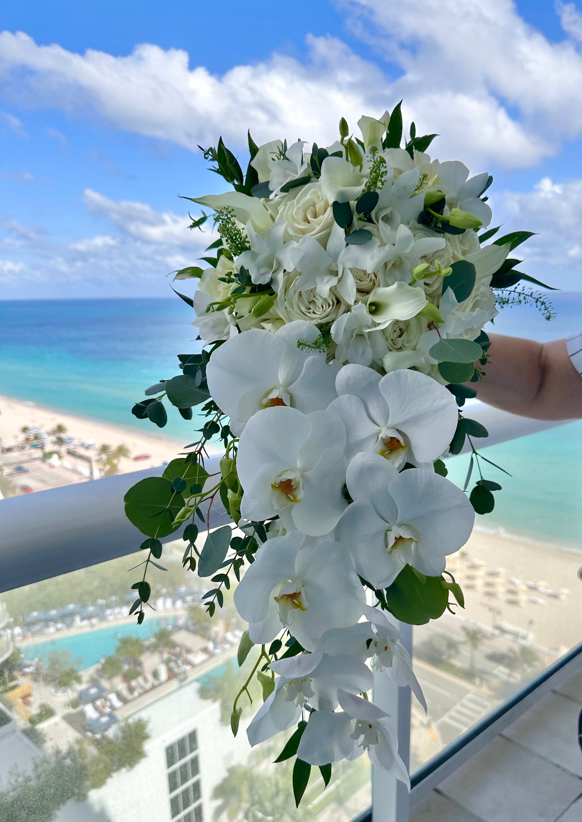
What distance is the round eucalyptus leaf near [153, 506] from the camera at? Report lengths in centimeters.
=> ~69.5 centimeters
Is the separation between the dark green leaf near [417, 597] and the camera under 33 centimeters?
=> Nope
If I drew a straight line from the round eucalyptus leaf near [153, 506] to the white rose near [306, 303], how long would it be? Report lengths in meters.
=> ~0.256 meters
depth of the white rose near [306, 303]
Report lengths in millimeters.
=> ~594 millimeters
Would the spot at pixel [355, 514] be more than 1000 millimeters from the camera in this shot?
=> Nope
